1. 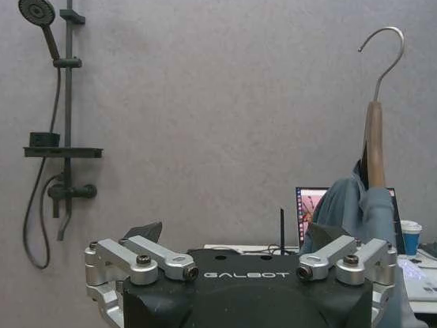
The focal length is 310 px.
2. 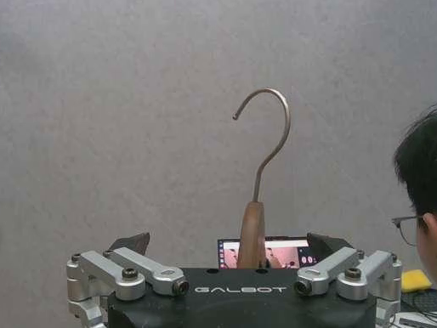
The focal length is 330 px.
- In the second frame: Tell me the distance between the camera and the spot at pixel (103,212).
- ~1.11 m
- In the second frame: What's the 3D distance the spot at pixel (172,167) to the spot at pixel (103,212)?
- ~0.28 m
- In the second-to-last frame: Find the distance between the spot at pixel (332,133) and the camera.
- ~1.24 m
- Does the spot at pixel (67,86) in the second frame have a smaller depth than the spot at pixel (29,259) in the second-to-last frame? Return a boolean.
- True
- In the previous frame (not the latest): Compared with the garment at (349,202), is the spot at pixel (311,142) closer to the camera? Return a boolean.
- False
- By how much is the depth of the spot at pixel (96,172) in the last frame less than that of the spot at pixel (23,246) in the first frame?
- 0.22 m
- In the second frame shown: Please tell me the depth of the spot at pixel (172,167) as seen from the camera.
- ~1.14 m
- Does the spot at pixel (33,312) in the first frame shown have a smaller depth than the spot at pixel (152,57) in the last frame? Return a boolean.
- False
